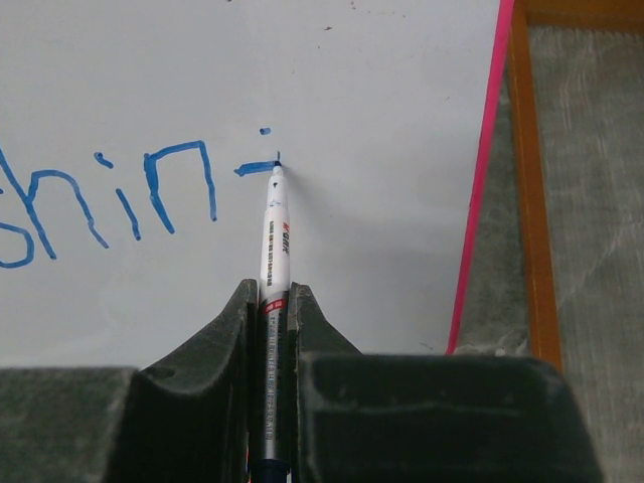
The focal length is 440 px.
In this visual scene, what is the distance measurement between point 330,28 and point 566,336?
316 millimetres

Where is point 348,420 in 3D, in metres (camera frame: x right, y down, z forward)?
(0.002, 0.014, 0.033)

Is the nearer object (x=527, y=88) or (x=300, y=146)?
(x=300, y=146)

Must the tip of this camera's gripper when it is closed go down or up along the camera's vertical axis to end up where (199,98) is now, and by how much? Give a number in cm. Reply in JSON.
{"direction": "up", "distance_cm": 7.4}

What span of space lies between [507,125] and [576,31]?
0.470ft

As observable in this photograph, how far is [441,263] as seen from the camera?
0.837 ft

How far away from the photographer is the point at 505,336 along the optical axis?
0.356m

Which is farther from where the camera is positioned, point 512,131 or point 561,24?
point 561,24

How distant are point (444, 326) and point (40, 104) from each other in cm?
25.6

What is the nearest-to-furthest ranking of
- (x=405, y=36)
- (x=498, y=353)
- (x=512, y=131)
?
(x=405, y=36) < (x=498, y=353) < (x=512, y=131)

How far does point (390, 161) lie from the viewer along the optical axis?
0.204 m

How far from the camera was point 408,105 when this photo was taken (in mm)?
188

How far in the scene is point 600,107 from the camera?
1.409ft

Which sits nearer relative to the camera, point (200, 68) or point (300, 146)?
point (200, 68)

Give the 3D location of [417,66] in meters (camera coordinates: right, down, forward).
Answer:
(0.038, -0.071, 0.179)

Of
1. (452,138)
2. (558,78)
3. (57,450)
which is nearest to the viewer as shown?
(57,450)

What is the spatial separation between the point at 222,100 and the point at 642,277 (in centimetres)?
38.4

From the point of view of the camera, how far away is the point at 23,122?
15.6 cm

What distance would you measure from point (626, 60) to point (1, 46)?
0.526 meters

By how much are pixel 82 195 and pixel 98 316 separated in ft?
0.236

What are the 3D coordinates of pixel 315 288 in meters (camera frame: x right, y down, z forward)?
(-0.004, 0.026, 0.246)

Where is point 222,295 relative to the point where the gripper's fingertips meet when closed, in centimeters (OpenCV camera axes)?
(-3.9, 1.1, 8.3)

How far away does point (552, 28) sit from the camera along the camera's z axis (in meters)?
0.452

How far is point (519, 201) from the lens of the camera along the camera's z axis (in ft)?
1.254

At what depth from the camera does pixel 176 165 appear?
181 mm

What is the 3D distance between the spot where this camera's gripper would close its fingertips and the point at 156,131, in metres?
0.084

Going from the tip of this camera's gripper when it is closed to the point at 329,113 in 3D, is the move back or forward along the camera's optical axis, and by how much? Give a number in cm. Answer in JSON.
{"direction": "forward", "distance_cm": 3.4}
